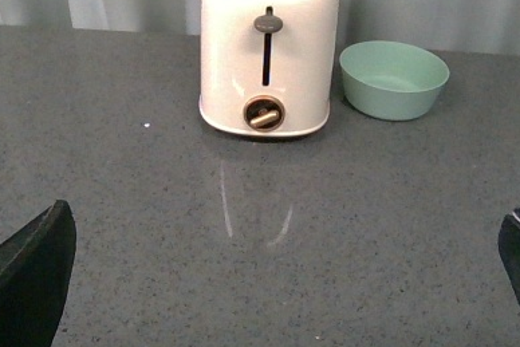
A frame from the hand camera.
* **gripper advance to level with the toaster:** 13.8 inches
